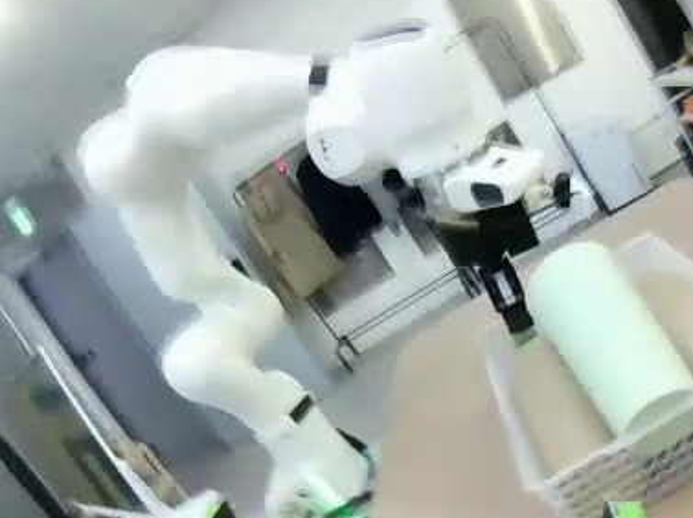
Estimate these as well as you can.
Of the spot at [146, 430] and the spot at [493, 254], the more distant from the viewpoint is the spot at [146, 430].
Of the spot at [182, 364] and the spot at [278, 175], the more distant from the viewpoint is the spot at [278, 175].
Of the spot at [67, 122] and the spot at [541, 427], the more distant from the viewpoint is the spot at [67, 122].
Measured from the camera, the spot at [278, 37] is 13.5ft away.
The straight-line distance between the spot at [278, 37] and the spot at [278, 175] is 2.9ft.
